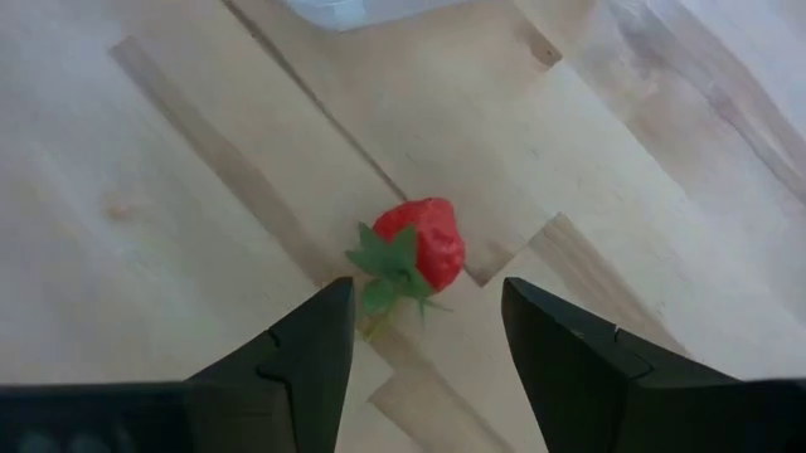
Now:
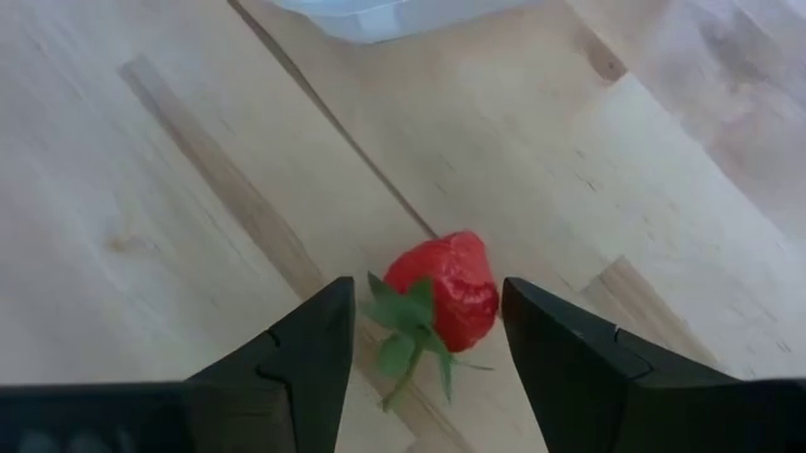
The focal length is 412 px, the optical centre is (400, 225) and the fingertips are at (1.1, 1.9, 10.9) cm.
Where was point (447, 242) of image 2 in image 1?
[425, 204]
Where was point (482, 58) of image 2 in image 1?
[441, 45]
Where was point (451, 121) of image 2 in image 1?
[417, 99]
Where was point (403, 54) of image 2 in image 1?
[373, 41]
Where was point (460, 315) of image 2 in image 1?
[436, 261]
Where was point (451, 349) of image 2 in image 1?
[428, 289]
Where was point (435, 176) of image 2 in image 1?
[404, 146]
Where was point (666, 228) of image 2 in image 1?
[596, 187]
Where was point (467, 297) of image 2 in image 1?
[442, 248]
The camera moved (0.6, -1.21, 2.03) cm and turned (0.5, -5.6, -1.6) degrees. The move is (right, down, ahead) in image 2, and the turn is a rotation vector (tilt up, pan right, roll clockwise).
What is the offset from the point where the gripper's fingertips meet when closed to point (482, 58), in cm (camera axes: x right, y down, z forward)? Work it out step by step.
Match in image 1: (441, 45)
Lens distortion: small
With the camera's turn undone = (441, 45) rotated by (-0.5, 5.6, 1.6) degrees = (487, 48)
Disparity in y = 48 - 58 = -10 px
Pixels from centre = 48 - 225 = -177 px
Depth = (focal length · move down - pixels from centre · move ahead) / disparity = (412 · (-1.21) - (-177) · 2.03) / (-10) = (-498.52 - (-359.31)) / (-10) = -139.21 / (-10) = 13.9 cm
Right of the camera = (x - centre x) · depth / focal length = (482 - 400) · 13.9 / 412 = 2.8 cm
Down from the camera = (y - centre y) · depth / focal length = (58 - 225) · 13.9 / 412 = -5.6 cm
From the fingertips = (right, down, depth) - fingertips = (2.8, -5.6, 13.9) - (1.1, 1.9, 10.9) = (1.7, -7.5, 3.0) cm
Between the fingers? no
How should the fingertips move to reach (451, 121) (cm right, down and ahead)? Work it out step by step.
Match in image 1: (417, 99)
Lens distortion: small
With the camera's turn undone = (417, 99) rotated by (-0.5, 5.6, 1.6) degrees = (461, 103)
Disparity in y = 103 - 121 = -18 px
Pixels from centre = 103 - 225 = -122 px
Depth = (focal length · move down - pixels from centre · move ahead) / disparity = (412 · (-1.21) - (-122) · 2.03) / (-18) = (-498.52 - (-247.66)) / (-18) = -250.86 / (-18) = 13.9 cm
Right of the camera = (x - centre x) · depth / focal length = (451 - 400) · 13.9 / 412 = 1.7 cm
Down from the camera = (y - centre y) · depth / focal length = (121 - 225) · 13.9 / 412 = -3.5 cm
From the fingertips = (right, down, depth) - fingertips = (1.7, -3.5, 13.9) - (1.1, 1.9, 10.9) = (0.6, -5.4, 3.0) cm
Between the fingers? no
